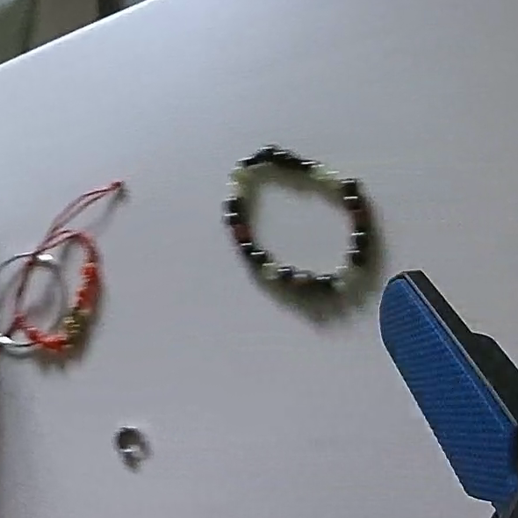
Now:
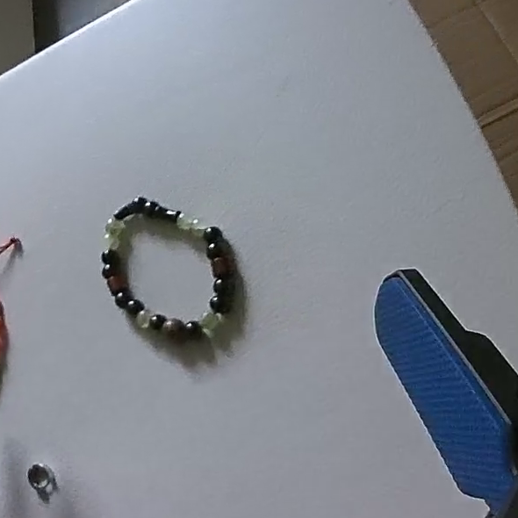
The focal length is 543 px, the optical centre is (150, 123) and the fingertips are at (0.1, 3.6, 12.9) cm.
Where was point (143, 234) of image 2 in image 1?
[272, 183]
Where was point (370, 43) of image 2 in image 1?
[507, 18]
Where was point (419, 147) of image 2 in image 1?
out of view
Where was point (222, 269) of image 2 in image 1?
[361, 222]
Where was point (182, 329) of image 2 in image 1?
[313, 282]
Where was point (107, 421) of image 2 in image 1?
[218, 380]
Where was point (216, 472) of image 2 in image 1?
[339, 436]
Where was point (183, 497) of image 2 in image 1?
[300, 463]
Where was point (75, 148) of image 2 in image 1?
[194, 94]
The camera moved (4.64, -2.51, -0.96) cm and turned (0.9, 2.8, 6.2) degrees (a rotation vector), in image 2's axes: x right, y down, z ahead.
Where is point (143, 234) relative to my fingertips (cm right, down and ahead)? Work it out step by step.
Match in image 1: (272, 183)
Lens distortion: small
Corrected for the turn = (272, 183) rotated by (-0.9, -2.8, -6.2) degrees = (251, 179)
Shift in x = 251 - 143 = 108 px
Pixels from centre = 251 - 150 = 101 px
Depth = (focal length * move right - pixels from centre * move ahead) / shift = (543 * 4.64 - 101 * (-0.96)) / 108 = (2519.52 - (-96.96)) / 108 = 2616.48 / 108 = 24.2 cm
Right of the camera = (x - centre x) * depth / focal length = (143 - 150) * 24.2 / 543 = -0.3 cm
Down from the camera = (y - centre y) * depth / focal length = (234 - 123) * 24.2 / 543 = 4.9 cm
From the fingertips = (right, down, depth) - fingertips = (-0.3, 4.9, 24.2) - (0.1, 3.6, 12.9) = (-0.4, 1.3, 11.3) cm
Between the fingers? no
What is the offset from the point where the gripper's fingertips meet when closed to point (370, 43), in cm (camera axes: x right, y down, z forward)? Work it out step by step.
Match in image 1: (507, 18)
Lens distortion: too large to triangulate
Depth ≈ 21.4 cm
Right of the camera ≈ 9.3 cm
Down from the camera ≈ -3.4 cm
From the fingertips = (right, down, depth) - fingertips = (9.3, -3.4, 21.4) - (0.1, 3.6, 12.9) = (9.2, -7.0, 8.5) cm
Between the fingers? no
